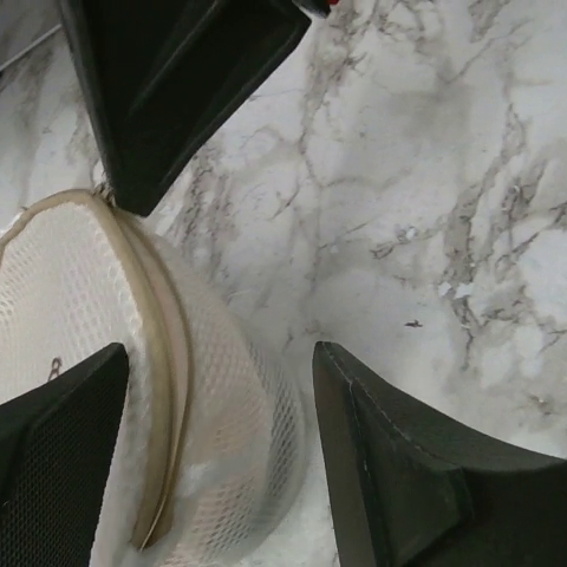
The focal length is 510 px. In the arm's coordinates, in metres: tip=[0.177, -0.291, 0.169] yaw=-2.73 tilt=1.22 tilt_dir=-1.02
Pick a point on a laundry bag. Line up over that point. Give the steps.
Laundry bag: at (95, 286)
Spot straight below the gripper: (234, 361)
Error right in the image ≈ -0.042 m
Error up in the image ≈ 0.025 m
Image right, in the arm's axes = (cos(yaw), sin(yaw)) = (cos(-2.73), sin(-2.73)) = (-0.916, -0.400)
Image up, in the arm's axes = (-sin(yaw), cos(yaw)) = (0.400, -0.916)
Move = error right × image right + error up × image up = -0.042 × (-0.916, -0.400) + 0.025 × (0.400, -0.916) = (0.048, -0.006) m
New position = tip + move = (0.177, -0.291) + (0.048, -0.006) = (0.225, -0.297) m
Distance to move = √(0.048² + (-0.006)²) = 0.048 m
Lined up before the move (within 0.02 m)? 0.048 ≥ 0.02, so no
